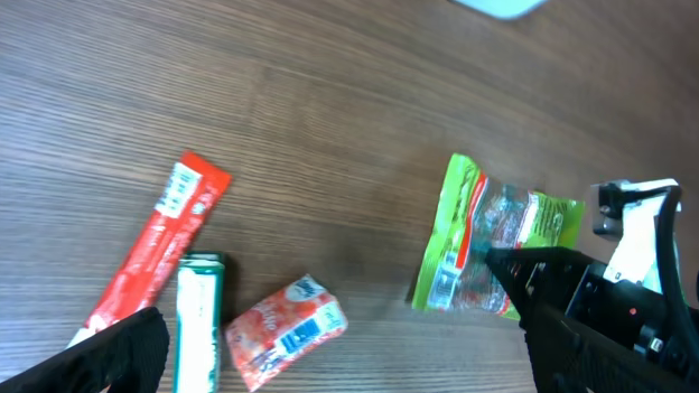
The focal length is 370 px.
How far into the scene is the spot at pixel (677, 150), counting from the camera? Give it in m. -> 0.50 m.
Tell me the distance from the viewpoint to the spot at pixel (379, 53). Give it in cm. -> 30 cm.
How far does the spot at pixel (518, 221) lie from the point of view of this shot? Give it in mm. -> 367 mm.
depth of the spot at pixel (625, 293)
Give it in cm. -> 24 cm.
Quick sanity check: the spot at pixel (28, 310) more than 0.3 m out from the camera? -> Nope.
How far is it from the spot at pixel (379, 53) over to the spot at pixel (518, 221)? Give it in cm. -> 22 cm.
